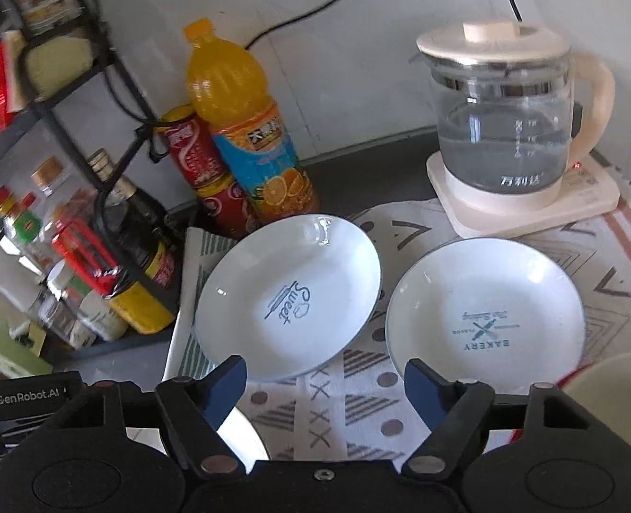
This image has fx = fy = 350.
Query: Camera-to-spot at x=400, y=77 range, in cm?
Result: Around 39.3 centimetres.
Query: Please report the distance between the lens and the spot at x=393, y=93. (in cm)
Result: Approximately 41.1 centimetres.
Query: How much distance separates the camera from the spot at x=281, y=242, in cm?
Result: Approximately 41.5 centimetres.
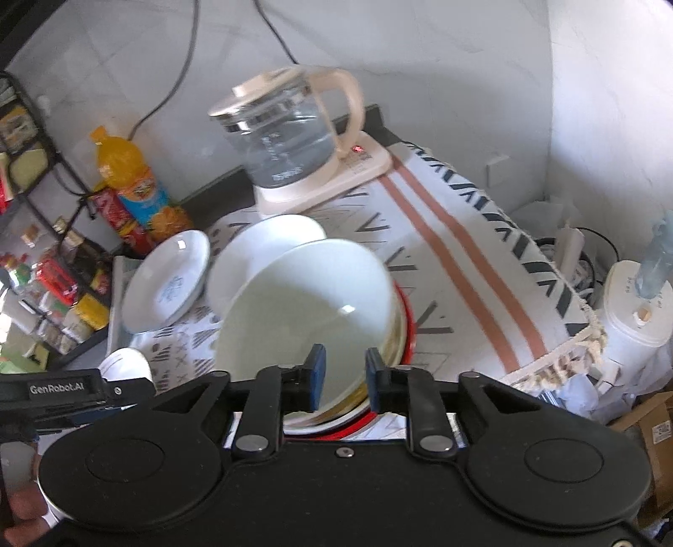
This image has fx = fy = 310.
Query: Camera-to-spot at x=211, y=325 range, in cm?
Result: Around 38.9 centimetres.
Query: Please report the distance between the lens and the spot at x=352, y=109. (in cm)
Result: Approximately 42.2 centimetres.
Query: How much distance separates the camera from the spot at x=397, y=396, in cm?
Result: Approximately 9.3 centimetres.
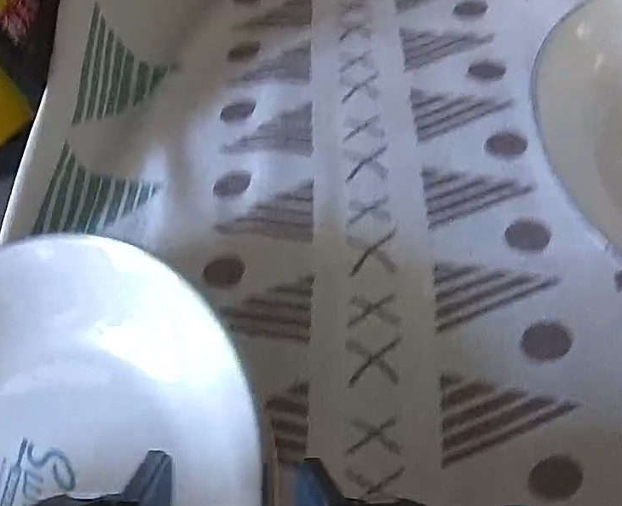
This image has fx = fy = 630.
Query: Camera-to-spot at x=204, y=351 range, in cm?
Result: Around 20.6 centimetres.
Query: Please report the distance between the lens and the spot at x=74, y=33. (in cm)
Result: Approximately 30.2 centimetres.
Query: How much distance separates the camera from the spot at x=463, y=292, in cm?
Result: Approximately 22.9 centimetres.
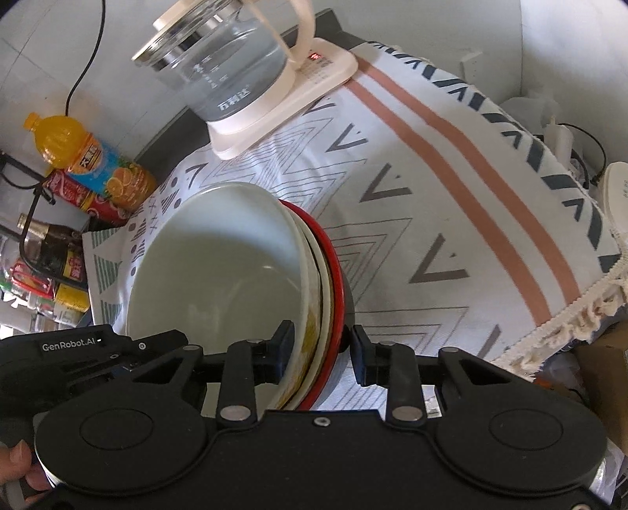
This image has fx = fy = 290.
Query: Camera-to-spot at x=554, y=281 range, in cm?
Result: Around 16.6 centimetres.
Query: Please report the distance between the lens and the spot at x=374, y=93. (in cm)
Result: Approximately 29.8 centimetres.
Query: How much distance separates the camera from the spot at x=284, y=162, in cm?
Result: Approximately 30.9 centimetres.
